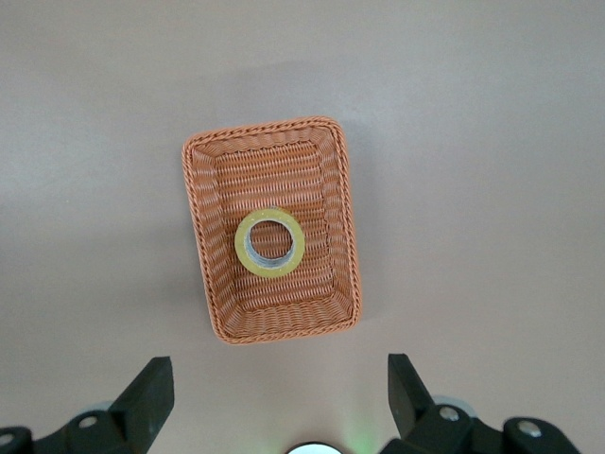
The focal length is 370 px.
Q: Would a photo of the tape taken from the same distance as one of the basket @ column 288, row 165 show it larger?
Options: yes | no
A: no
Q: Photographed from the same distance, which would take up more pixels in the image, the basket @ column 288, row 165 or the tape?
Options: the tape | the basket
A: the basket
